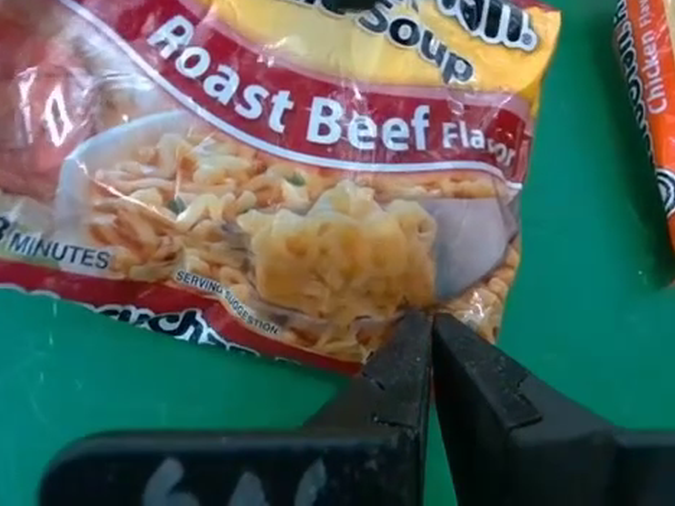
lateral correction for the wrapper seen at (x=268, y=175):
left
